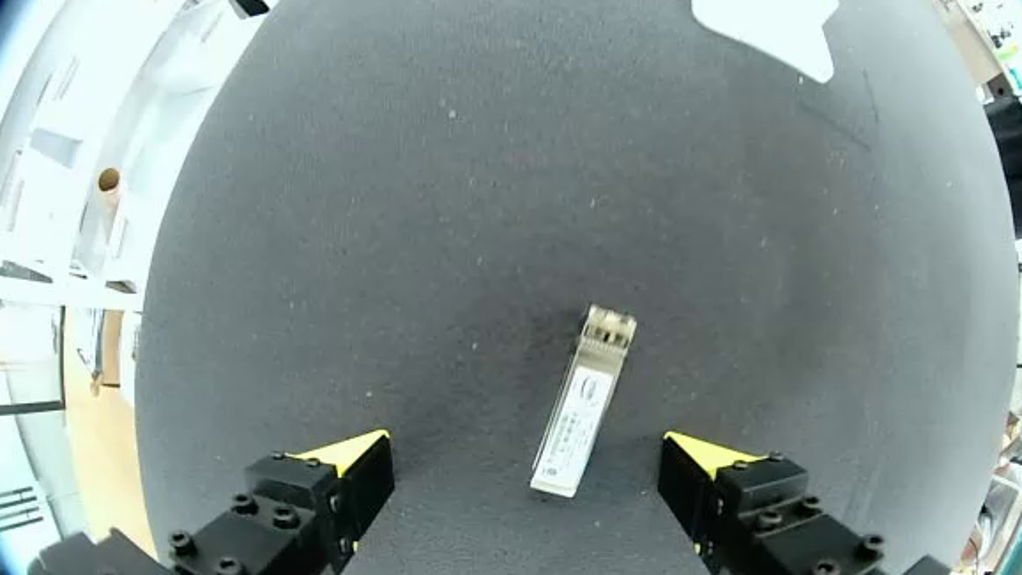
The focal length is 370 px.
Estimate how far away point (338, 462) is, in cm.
7.8
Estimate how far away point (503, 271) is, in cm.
11.2
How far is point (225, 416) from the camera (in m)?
0.109
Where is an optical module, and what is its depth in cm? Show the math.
Position in the image: (582, 423)
Opposite edges: (559, 394), (606, 411)
Size in pixels = sqrt((606 - 559)^2 + (411 - 394)^2) = 50 px
Actual size ≈ 1.4 cm
Distance from the camera = focal length * actual size / size in pixels = 370 * 1.4 / 50 = 10.4 cm
